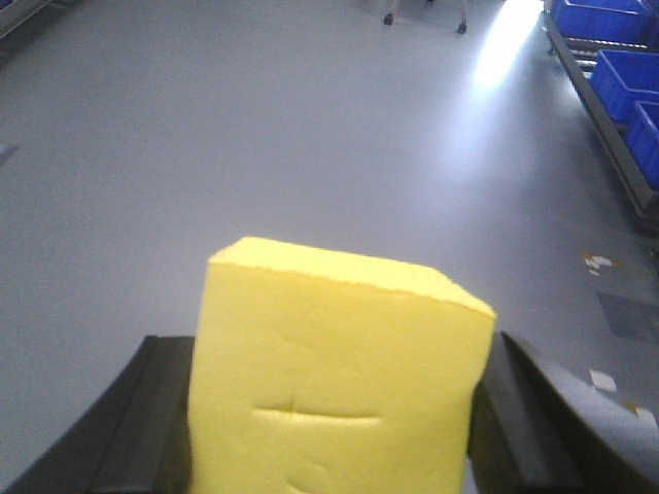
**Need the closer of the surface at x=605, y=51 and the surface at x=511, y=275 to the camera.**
the surface at x=511, y=275

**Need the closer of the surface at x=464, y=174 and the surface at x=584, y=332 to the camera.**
the surface at x=584, y=332

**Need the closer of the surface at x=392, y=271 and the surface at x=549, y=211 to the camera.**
the surface at x=392, y=271

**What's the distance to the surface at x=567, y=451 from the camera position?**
0.3 ft

